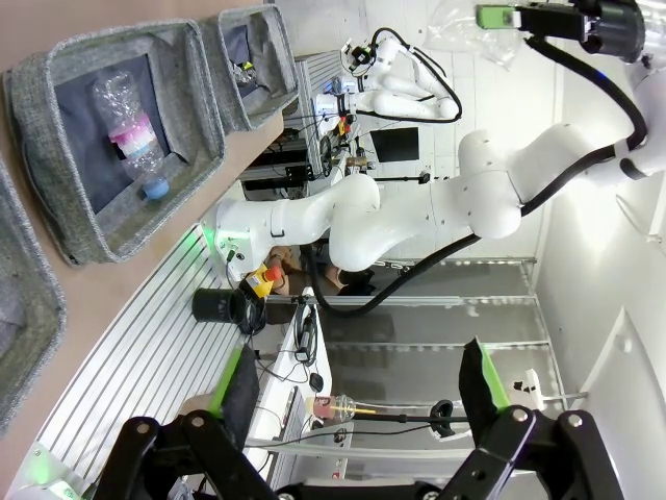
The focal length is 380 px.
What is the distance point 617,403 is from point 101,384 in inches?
106.48

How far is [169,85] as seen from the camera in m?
0.47

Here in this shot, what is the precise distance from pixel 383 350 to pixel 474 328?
0.87 meters

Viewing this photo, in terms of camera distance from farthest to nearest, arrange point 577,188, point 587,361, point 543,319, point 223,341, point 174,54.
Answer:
1. point 543,319
2. point 577,188
3. point 587,361
4. point 223,341
5. point 174,54

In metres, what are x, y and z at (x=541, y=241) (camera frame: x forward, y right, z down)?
(3.501, 2.113, -0.158)

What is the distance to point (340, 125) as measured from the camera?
2.12m

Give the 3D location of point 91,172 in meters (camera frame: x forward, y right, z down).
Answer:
(0.358, -0.279, -0.095)

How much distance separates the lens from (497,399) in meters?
0.10

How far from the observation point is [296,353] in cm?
114.4

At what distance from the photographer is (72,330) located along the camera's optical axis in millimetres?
335

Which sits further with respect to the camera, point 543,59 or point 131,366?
point 543,59

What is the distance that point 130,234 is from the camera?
37.7 centimetres

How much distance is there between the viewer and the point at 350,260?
2.673 feet

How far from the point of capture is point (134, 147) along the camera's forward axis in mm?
377

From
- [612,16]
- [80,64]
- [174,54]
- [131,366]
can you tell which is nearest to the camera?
[612,16]

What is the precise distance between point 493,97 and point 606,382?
2519mm

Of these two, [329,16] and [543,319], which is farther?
[543,319]

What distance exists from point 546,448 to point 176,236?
21.55 inches

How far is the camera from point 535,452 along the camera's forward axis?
0.09 meters

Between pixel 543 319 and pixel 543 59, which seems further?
pixel 543 319

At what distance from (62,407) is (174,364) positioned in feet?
1.03

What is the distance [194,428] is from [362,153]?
2660 mm

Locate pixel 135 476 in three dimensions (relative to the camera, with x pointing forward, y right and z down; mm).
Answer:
(75, -51, 56)
